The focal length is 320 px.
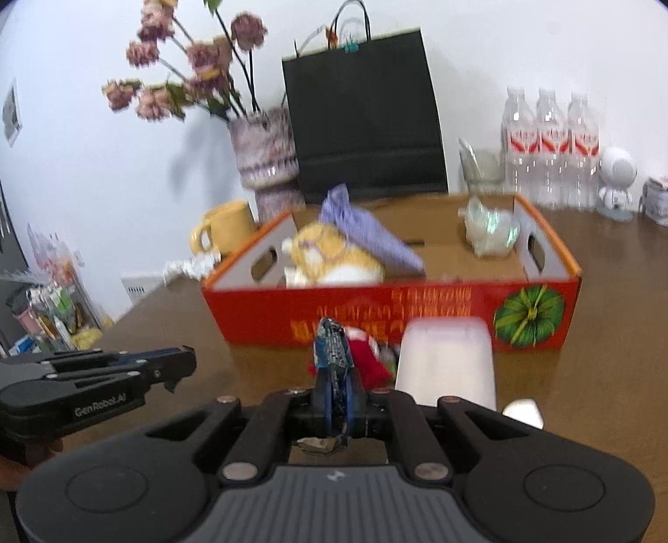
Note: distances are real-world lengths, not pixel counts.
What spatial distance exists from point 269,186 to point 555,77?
0.601m

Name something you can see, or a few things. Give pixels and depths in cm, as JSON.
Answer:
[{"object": "blue-patterned packet", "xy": [332, 346], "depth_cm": 12.4}]

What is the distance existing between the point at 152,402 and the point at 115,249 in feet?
3.660

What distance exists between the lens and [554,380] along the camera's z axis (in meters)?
0.199

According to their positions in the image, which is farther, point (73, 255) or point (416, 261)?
point (73, 255)

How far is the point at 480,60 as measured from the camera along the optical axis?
46.6cm

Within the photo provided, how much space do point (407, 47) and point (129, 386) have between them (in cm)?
53.9

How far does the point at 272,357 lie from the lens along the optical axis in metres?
0.299

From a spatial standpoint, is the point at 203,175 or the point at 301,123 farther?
the point at 203,175

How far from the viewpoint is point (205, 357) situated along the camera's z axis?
319 millimetres

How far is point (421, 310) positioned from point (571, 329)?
0.508 ft

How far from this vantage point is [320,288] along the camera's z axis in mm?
254

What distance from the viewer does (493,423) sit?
0.071m

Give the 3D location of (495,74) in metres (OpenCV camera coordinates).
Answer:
(0.294, -0.373, 0.469)

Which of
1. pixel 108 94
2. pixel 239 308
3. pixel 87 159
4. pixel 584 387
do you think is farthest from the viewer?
pixel 87 159

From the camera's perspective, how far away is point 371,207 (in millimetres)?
448

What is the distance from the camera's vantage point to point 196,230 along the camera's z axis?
21.71 inches

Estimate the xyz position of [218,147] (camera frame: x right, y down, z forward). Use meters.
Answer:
(-0.287, -0.316, 0.743)
